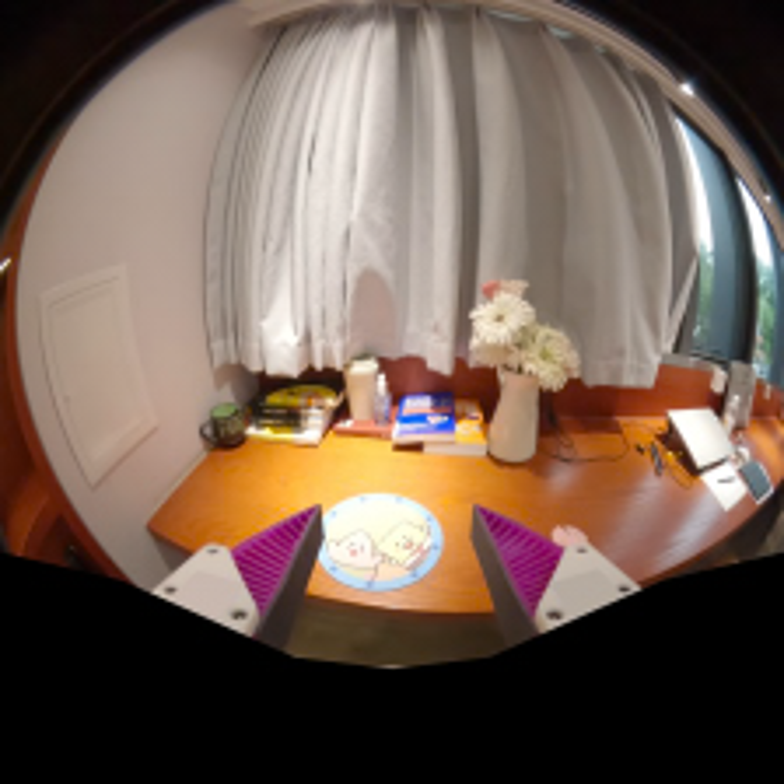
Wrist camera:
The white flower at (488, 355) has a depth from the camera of 57.8 centimeters.
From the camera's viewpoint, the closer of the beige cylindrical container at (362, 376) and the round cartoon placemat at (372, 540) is the round cartoon placemat.
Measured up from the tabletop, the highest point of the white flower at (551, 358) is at 30.5 centimeters.
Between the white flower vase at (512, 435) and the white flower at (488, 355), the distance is 19.7 centimeters.
